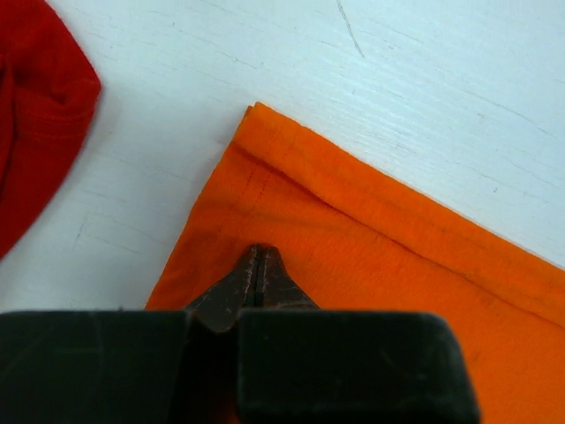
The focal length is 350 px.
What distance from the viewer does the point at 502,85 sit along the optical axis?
15.9 cm

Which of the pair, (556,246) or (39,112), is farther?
(556,246)

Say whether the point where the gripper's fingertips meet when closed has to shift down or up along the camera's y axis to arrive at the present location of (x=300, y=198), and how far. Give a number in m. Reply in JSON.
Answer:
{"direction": "up", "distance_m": 0.024}

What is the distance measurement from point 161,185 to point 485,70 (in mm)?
155

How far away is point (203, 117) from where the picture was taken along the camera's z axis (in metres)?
0.147

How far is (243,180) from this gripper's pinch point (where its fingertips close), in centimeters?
3.3

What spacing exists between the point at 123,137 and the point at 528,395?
222 mm

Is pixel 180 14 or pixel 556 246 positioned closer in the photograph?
pixel 180 14

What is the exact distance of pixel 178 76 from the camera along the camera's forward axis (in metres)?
0.146

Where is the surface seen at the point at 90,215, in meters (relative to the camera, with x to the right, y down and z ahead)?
(-0.078, 0.000, 0.145)

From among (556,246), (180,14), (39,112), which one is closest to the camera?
(39,112)

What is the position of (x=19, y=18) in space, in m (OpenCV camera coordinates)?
(-0.097, -0.074, 0.130)

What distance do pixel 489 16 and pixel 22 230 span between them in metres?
0.222

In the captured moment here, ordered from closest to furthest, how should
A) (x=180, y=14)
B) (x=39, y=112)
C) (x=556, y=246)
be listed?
1. (x=39, y=112)
2. (x=180, y=14)
3. (x=556, y=246)

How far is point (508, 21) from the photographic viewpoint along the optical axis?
0.158 m

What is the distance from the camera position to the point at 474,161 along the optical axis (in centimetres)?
16.0

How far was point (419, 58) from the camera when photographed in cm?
15.5

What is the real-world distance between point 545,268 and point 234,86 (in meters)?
0.166

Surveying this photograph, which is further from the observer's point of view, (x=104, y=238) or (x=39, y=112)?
(x=104, y=238)

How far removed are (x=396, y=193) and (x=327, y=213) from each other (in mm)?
32

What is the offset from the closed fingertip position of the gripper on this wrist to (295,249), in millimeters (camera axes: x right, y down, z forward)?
(14, -2, 2)

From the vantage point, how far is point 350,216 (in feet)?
0.498

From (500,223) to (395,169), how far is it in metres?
0.058

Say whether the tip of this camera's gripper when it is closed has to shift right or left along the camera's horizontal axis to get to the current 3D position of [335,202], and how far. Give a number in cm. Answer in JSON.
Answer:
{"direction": "right", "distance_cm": 3.1}

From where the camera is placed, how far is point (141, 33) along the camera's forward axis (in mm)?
143

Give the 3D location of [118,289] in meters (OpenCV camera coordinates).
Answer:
(-0.067, 0.031, 0.147)

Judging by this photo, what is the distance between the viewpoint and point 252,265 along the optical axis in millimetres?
117
